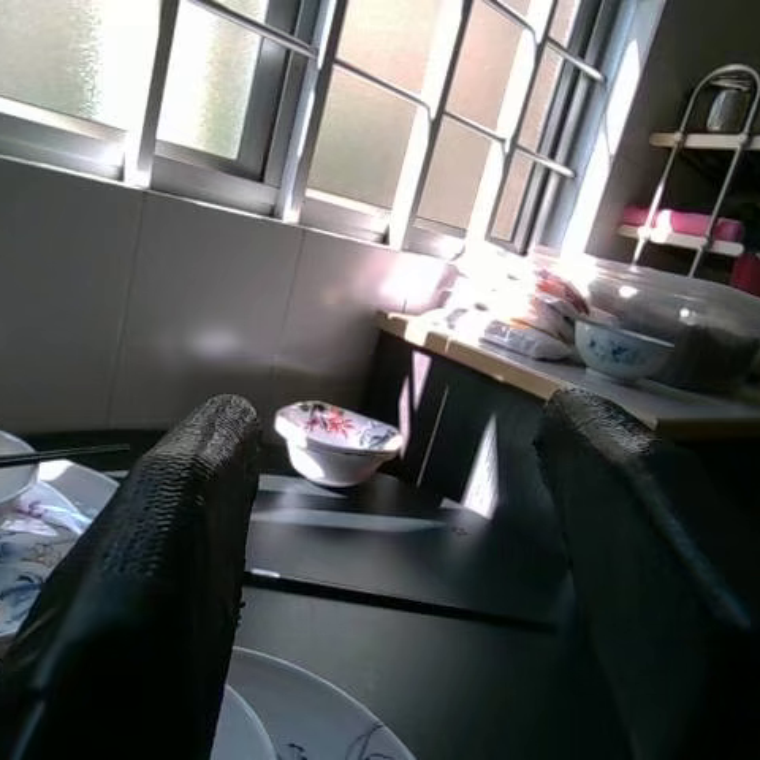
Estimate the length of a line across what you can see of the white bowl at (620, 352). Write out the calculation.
True size ≈ 5.8 cm
Edges: (614, 378), (625, 332)
Size in pixels = √((625 − 614)² + (378 − 332)²) = 47 px
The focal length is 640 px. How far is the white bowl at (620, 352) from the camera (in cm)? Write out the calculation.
Depth = focal length × true size ÷ size in pixels = 640 × 5.8 ÷ 47 = 79.0 cm
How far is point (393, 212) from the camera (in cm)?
94.3
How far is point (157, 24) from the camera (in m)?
0.634
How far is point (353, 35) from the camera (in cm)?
82.1
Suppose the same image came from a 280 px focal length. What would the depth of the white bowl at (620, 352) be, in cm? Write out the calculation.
Depth = focal length × true size ÷ size in pixels = 280 × 5.8 ÷ 47 = 34.6 cm
